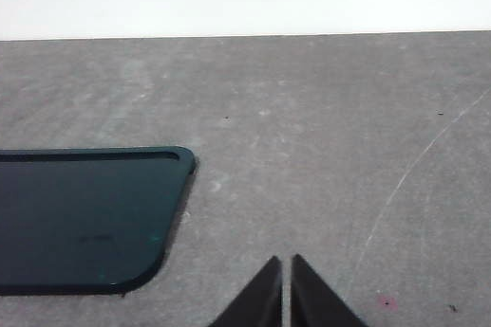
Measured from the fingertips, the dark plate located at (68, 220) is 0.250 metres away.
